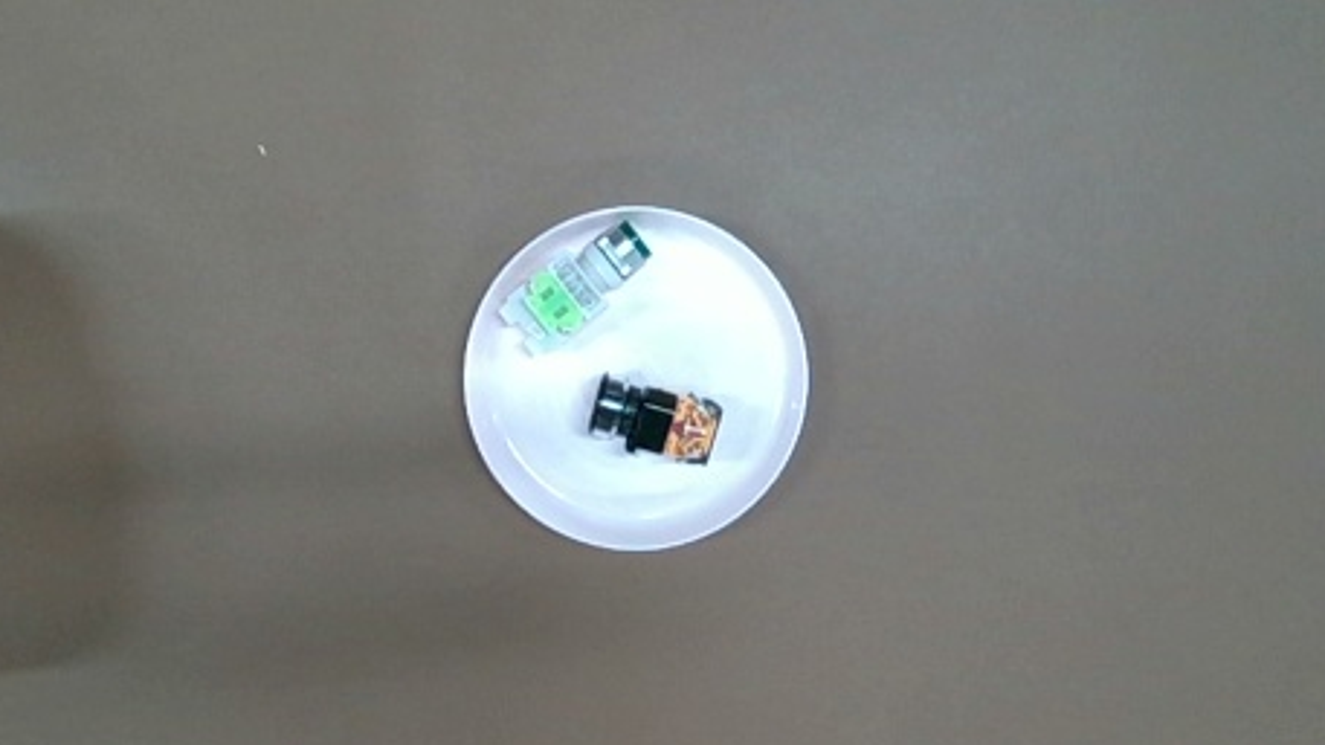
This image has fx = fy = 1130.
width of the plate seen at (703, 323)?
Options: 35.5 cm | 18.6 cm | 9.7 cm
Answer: 18.6 cm
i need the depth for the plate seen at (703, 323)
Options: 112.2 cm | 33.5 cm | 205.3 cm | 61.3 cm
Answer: 61.3 cm
